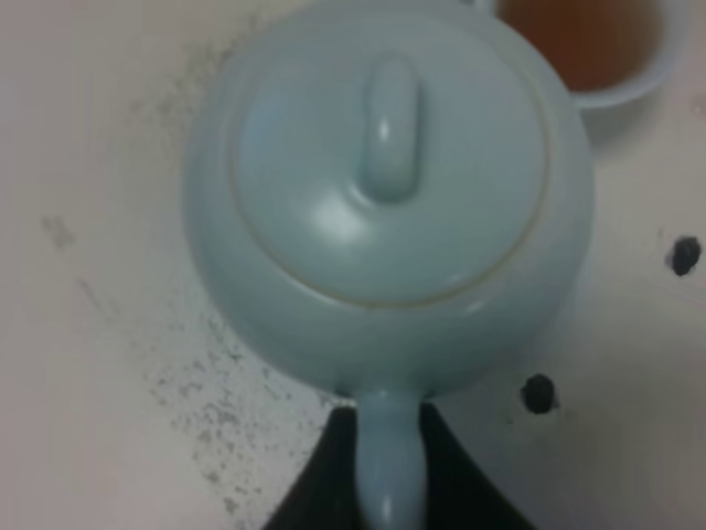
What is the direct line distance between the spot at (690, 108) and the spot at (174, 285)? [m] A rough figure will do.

0.17

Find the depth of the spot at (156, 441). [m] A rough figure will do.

0.19

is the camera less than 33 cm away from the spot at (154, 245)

yes

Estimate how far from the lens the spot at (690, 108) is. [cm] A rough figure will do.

22

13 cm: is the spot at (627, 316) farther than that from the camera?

yes

